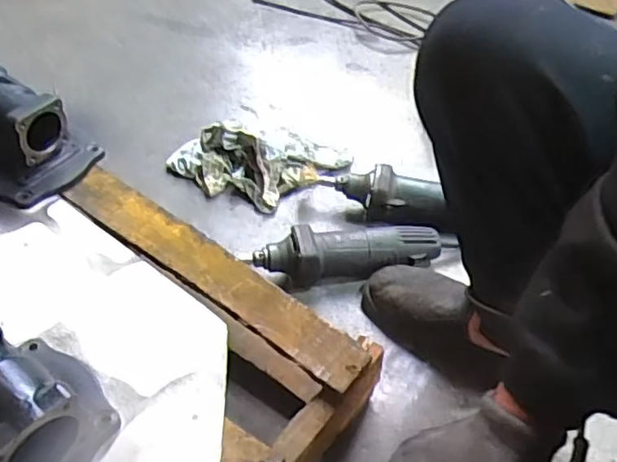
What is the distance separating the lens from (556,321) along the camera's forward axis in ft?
1.245

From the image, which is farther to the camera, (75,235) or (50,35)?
(50,35)

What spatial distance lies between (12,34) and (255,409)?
90.9cm

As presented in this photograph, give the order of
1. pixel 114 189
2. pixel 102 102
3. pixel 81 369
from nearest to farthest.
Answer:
pixel 81 369
pixel 114 189
pixel 102 102

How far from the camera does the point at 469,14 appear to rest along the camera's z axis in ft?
1.459

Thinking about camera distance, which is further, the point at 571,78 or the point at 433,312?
the point at 433,312

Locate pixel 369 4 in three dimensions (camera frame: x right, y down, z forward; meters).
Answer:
(0.127, -0.475, 1.345)

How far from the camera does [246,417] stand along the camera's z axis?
29.23 inches

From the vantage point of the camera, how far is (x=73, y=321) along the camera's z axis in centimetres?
65.8

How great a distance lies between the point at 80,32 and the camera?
1215mm

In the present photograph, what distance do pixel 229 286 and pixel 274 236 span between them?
20.3cm

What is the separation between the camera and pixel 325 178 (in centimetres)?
94.7

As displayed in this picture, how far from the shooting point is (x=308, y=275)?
32.97 inches

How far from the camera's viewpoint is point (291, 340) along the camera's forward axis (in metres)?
0.663

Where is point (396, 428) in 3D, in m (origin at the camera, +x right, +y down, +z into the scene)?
(0.099, 0.222, 0.722)

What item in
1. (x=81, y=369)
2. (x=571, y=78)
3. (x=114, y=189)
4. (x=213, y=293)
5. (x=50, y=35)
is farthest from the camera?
(x=50, y=35)

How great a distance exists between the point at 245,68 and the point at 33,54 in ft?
1.283

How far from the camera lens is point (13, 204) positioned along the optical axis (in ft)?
2.486

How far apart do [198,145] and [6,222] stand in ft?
1.042

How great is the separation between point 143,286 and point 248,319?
12.0 cm

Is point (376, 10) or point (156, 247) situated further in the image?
point (376, 10)

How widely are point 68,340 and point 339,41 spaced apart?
849 mm

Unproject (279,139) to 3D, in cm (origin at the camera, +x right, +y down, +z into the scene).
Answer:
(-4.3, -13.7, 96.2)
